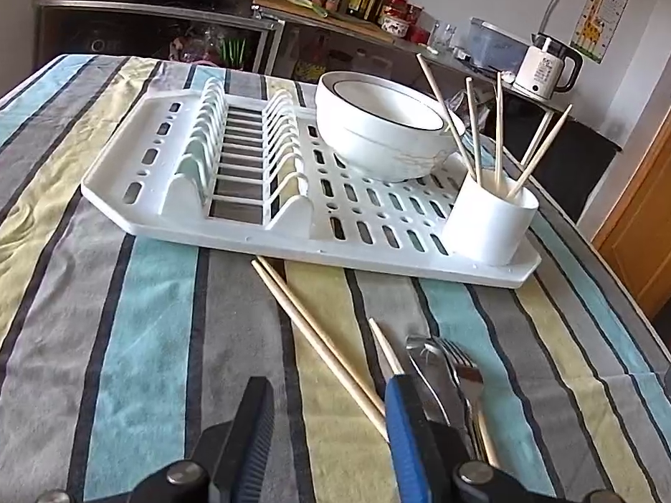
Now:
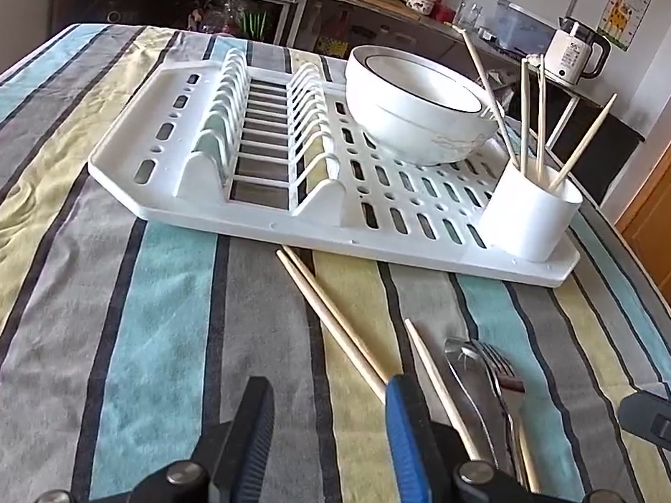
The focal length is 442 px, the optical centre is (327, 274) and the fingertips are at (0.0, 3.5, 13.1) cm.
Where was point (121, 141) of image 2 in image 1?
[110, 166]
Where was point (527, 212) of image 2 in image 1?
[486, 220]
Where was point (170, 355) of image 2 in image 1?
[157, 350]
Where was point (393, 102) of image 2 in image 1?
[359, 125]
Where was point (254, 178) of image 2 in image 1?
[232, 197]
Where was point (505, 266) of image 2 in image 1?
[467, 270]
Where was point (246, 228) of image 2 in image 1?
[224, 241]
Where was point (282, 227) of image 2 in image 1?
[256, 240]
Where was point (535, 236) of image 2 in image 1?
[494, 241]
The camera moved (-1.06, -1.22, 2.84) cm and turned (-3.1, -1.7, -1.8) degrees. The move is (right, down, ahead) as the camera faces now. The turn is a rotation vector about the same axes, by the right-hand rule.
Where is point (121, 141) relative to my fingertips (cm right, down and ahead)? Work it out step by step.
Match in image 1: (110, 166)
Lens distortion: too large to triangulate
Depth ≈ 28.4 cm
Right of the camera ≈ -14.9 cm
Down from the camera ≈ -9.6 cm
Offset = (right, down, depth) − fingertips = (-14.9, -9.6, 28.4) − (0.0, 3.5, 13.1) = (-14.9, -13.1, 15.3) cm
Between the fingers? no
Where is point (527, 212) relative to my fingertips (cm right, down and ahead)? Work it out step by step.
Match in image 1: (486, 220)
Lens distortion: too large to triangulate
Depth ≈ 30.3 cm
Right of the camera ≈ 14.9 cm
Down from the camera ≈ -4.6 cm
Offset = (right, down, depth) − fingertips = (14.9, -4.6, 30.3) − (0.0, 3.5, 13.1) = (14.9, -8.1, 17.2) cm
Between the fingers? no
